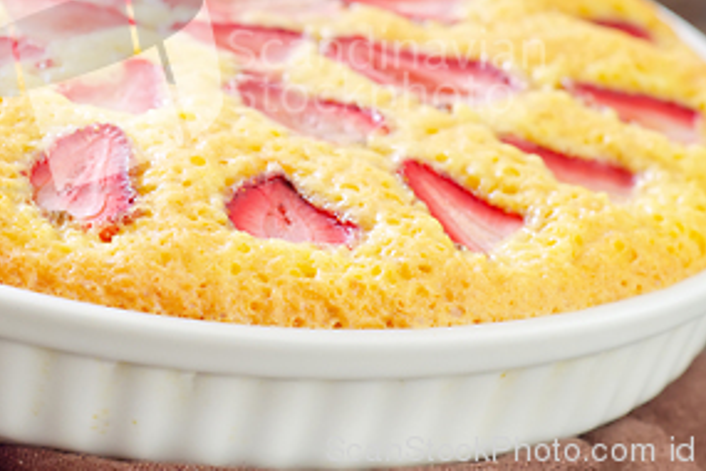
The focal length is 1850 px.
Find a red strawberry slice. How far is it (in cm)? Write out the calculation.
Location: (424, 73)
Edge pixels: (325, 50), (518, 90)
Apparent size = √((518 − 325)² + (90 − 50)²) = 197 px
Physical size ≈ 3.6 cm
Depth = focal length × physical size / apparent size = 1850 × 3.6 / 197 = 33.8 cm
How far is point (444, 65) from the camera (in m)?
0.34
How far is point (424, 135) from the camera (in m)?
0.32
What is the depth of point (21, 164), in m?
0.30
